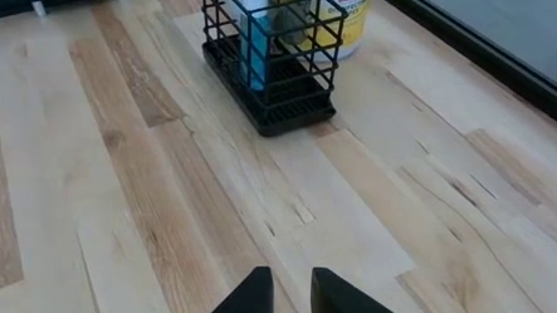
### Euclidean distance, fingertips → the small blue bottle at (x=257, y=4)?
11.7 in away.

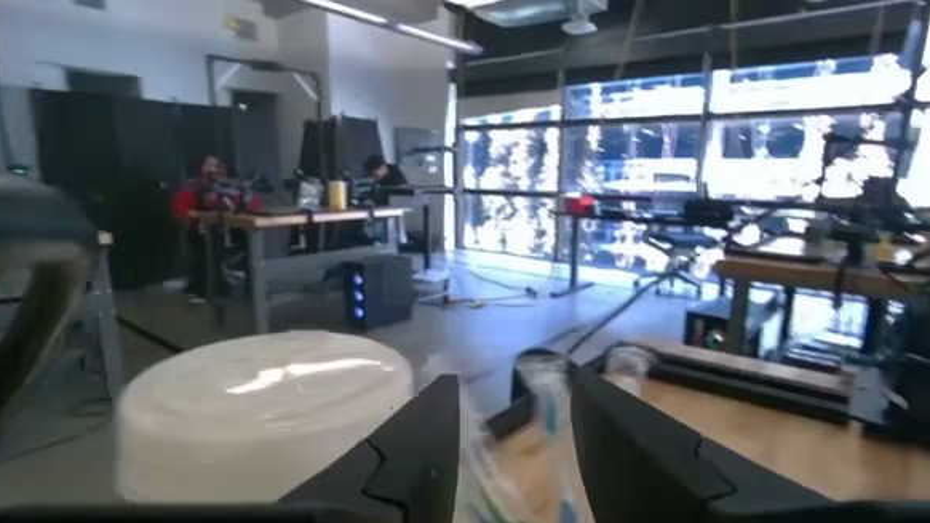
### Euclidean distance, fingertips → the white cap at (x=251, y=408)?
3.9 in away.

